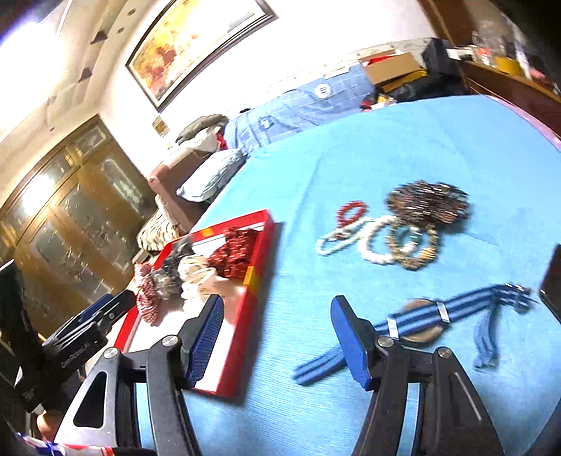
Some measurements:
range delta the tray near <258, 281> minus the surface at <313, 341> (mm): 75
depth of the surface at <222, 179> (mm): 1676
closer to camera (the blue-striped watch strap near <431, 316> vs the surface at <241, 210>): blue-striped watch strap near <431, 316>
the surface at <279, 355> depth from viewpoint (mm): 182
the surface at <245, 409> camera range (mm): 153
